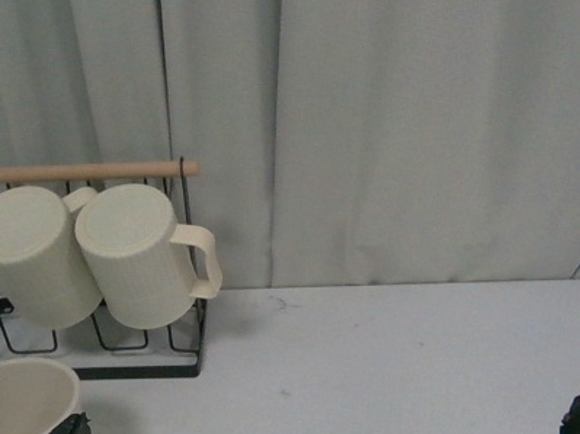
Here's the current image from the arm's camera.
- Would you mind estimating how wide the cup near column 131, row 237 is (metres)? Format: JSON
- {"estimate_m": 0.088}
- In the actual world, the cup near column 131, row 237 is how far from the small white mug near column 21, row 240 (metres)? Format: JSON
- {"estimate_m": 0.082}
